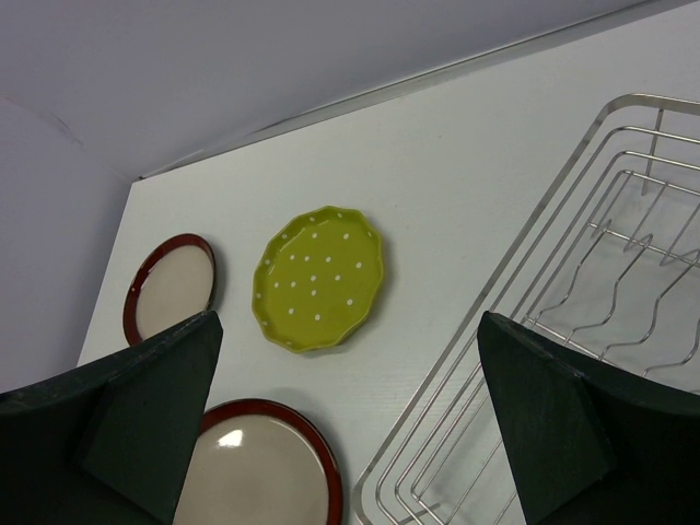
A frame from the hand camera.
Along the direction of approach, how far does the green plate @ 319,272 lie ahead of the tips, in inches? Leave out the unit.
10.7
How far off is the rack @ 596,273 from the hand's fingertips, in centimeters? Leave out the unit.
35.0
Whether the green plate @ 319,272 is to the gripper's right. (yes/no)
no
